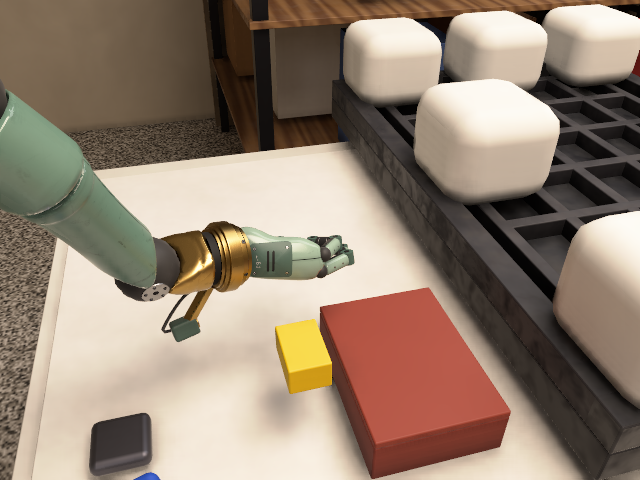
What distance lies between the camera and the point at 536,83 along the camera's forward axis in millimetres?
1139

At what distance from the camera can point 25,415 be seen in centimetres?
57.2

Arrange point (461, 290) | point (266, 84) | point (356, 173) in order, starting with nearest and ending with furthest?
point (461, 290) < point (356, 173) < point (266, 84)

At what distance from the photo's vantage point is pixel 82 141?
107.97 inches

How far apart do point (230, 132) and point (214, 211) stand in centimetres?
204.3

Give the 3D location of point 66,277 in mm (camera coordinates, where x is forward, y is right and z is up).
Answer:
(740, -332, -49)

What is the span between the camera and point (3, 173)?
0.321m

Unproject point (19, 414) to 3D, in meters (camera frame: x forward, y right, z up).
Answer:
(1.439, -0.765, -0.444)

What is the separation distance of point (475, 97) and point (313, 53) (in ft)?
4.291

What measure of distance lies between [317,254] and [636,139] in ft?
2.252

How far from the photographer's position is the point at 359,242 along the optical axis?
80.7 centimetres

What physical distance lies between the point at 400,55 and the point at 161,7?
6.662 ft

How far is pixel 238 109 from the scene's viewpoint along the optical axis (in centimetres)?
213.0

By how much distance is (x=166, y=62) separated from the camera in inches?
108.80

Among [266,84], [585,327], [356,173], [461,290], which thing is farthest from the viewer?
[266,84]

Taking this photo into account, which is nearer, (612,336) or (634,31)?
(612,336)

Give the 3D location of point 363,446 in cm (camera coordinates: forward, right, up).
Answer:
(51.8, 4.0, -18.9)

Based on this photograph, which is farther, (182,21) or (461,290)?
(182,21)

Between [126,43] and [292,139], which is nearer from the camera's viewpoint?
[292,139]

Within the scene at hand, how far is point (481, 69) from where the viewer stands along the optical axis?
101.7 centimetres

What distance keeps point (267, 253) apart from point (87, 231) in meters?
0.181

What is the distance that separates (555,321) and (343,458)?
24.3cm

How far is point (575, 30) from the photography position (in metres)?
1.055
